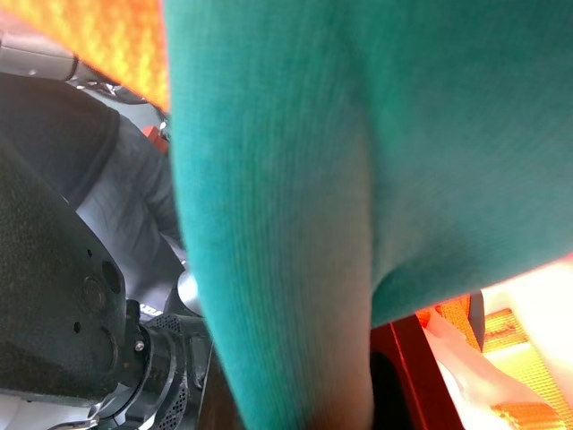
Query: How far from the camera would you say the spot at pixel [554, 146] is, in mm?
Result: about 49 millimetres
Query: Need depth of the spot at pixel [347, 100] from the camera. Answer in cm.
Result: about 4.2 centimetres
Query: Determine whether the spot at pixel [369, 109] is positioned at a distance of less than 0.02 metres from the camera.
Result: no
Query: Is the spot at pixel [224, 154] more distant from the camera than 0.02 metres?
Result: yes
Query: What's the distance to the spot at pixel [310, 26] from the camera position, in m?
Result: about 0.042 metres
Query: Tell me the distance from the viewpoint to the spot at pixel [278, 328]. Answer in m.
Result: about 0.045 metres
